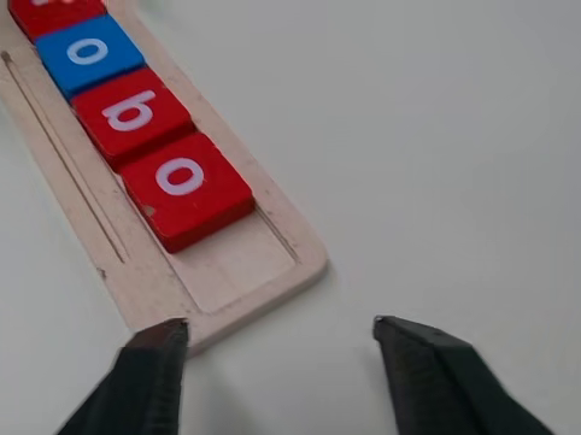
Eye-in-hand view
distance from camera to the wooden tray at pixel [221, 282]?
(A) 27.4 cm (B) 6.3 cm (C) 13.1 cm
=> (C) 13.1 cm
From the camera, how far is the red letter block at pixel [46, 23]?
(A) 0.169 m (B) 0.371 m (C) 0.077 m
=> (A) 0.169 m
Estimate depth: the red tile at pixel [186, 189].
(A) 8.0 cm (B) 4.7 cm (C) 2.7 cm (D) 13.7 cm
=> (D) 13.7 cm
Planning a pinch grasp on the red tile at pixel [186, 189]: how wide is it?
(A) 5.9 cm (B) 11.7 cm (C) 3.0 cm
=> (C) 3.0 cm
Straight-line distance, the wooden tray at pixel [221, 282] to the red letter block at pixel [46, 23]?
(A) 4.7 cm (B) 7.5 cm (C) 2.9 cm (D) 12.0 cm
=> (D) 12.0 cm
